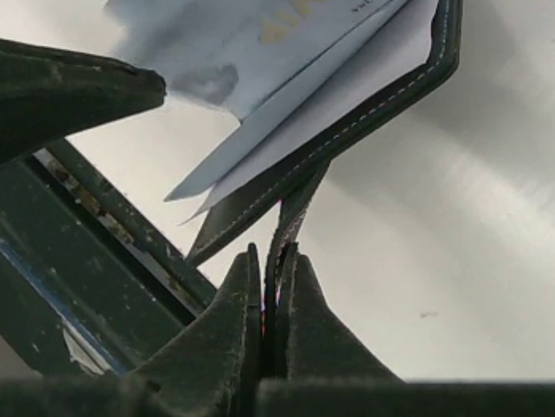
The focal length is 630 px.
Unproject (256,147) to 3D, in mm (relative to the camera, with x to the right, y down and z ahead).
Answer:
(-6, -18, 178)

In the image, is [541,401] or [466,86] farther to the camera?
[466,86]

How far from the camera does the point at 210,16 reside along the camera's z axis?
223mm

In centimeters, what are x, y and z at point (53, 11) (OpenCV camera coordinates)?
(-10.1, -8.9, 28.1)

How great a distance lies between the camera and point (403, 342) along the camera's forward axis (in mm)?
246

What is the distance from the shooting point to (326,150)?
151 millimetres

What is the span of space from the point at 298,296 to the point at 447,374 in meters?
0.151

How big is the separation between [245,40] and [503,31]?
0.286 feet

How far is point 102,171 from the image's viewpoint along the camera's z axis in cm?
30.0

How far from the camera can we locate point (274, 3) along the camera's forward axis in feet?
0.684

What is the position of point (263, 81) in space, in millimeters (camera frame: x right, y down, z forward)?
(-5, -45, 221)

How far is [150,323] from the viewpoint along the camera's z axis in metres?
0.323

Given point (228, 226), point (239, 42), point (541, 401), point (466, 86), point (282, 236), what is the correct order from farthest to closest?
point (239, 42)
point (466, 86)
point (228, 226)
point (282, 236)
point (541, 401)

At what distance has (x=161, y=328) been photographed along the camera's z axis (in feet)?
1.049

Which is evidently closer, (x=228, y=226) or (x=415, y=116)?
(x=228, y=226)

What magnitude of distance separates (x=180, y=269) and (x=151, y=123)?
3.04 inches

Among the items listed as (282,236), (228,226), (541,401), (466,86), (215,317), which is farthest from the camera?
(466,86)

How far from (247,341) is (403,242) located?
147 mm

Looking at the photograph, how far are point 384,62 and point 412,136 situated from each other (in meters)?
0.065

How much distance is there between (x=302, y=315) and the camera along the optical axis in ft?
0.335

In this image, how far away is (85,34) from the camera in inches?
10.87

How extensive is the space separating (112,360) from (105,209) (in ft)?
0.281

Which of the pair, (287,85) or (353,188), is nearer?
(287,85)
